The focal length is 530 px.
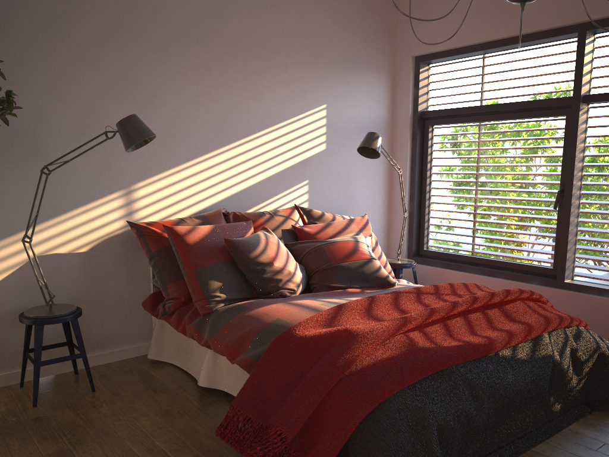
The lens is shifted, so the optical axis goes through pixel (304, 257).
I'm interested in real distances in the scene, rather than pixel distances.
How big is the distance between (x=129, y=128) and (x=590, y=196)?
3.29 metres

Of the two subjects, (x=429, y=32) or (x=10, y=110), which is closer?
(x=10, y=110)

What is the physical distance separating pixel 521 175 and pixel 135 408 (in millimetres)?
3432

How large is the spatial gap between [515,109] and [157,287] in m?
3.15

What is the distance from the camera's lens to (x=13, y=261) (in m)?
3.16

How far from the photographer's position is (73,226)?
11.0ft

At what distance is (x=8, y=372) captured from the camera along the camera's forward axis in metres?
3.22

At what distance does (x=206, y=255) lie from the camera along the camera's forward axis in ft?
10.6

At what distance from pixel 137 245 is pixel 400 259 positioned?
237 cm

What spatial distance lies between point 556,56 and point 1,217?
4.04 meters

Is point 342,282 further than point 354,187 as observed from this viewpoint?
No

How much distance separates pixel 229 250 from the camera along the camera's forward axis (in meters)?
3.28

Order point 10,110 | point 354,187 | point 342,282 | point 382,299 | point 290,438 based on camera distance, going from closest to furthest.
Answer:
1. point 290,438
2. point 10,110
3. point 382,299
4. point 342,282
5. point 354,187

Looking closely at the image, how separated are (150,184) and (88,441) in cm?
176

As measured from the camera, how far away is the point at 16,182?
10.2 ft

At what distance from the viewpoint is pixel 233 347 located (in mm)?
2790

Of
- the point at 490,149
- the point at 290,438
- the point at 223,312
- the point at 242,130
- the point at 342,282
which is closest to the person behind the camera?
the point at 290,438

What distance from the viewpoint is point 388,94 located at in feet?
16.4

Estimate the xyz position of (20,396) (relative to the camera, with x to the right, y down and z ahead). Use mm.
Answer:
(-1656, 807, 3072)

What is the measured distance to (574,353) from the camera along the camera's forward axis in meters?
2.89

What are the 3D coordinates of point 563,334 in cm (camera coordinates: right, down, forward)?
(144, 43, 293)

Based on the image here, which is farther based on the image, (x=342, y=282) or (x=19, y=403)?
(x=342, y=282)

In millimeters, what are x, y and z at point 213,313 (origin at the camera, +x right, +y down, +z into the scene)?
(-540, 330, 3114)
